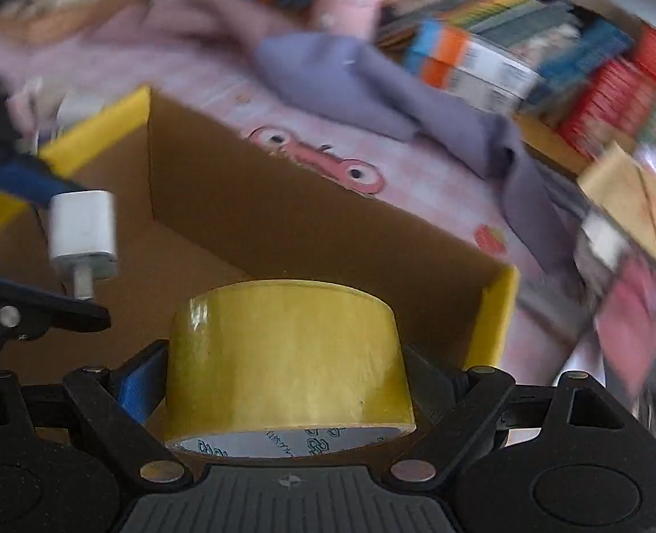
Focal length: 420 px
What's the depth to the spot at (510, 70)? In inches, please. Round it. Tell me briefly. Estimated at 17 in.
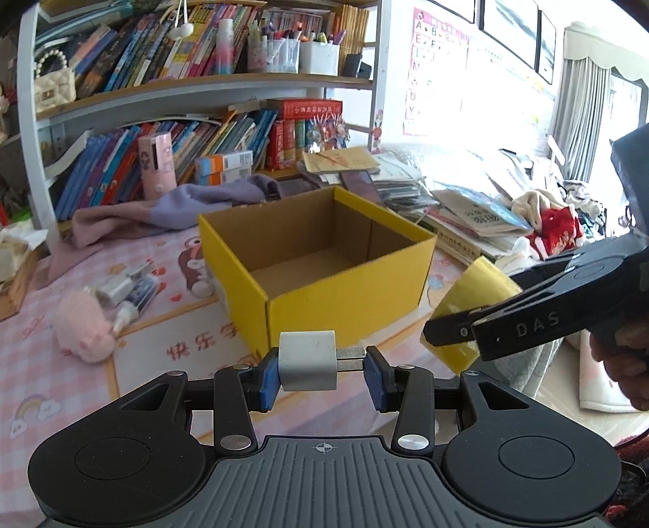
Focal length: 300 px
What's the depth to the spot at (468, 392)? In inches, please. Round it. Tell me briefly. Estimated at 3 in.
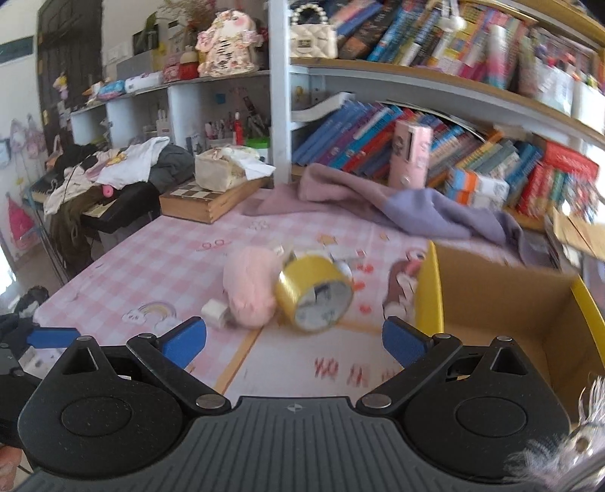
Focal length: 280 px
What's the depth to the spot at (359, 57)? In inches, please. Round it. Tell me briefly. Estimated at 21 in.
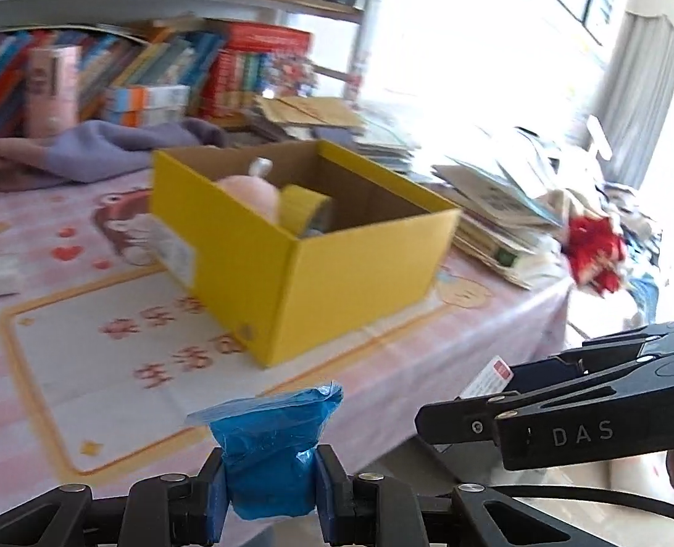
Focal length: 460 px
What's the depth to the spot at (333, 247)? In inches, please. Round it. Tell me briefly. Estimated at 13 in.
